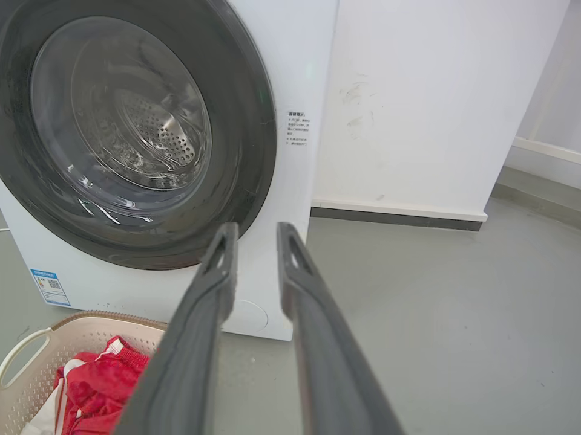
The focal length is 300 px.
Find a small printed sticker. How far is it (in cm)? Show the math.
Location: (298, 121)
Edge pixels: (296, 145), (299, 111)
Size in the image = sqrt((299 - 296)^2 + (145 - 111)^2) = 34 px
Physical size ≈ 4.6 cm
Depth = focal length * physical size / size in the image = 300 * 4.6 / 34 = 40.6 cm
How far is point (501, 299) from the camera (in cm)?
81.3
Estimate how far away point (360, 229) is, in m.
1.11
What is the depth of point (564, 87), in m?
1.17
